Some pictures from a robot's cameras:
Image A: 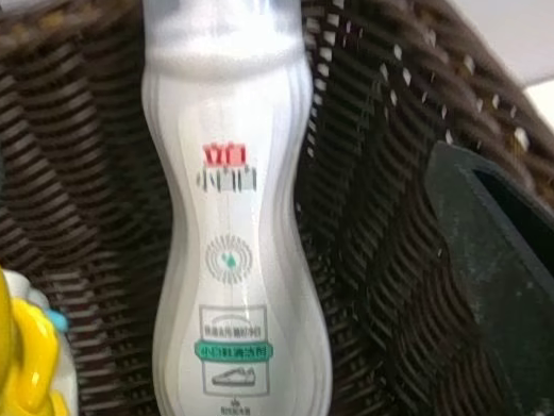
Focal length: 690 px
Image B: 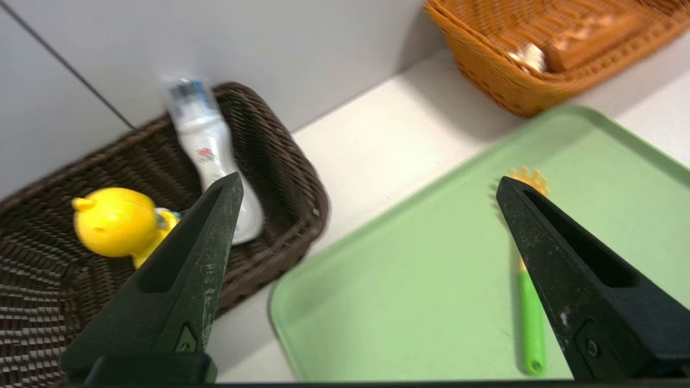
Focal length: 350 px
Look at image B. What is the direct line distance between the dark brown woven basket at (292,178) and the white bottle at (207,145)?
8.2 cm
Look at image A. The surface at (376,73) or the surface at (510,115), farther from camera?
the surface at (376,73)
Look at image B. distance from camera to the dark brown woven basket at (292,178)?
29.0 cm
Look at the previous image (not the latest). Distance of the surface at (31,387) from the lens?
17.2 cm
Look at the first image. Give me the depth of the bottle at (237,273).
17.2 cm
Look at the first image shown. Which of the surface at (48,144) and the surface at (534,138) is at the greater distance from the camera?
the surface at (48,144)
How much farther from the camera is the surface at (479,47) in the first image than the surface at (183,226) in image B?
8.4 cm
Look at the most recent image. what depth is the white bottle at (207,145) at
30.1 cm
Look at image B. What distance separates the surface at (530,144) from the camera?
35.9 cm
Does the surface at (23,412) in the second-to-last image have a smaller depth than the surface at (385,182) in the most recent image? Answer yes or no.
yes
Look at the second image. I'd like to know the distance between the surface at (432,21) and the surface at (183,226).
42.1 cm
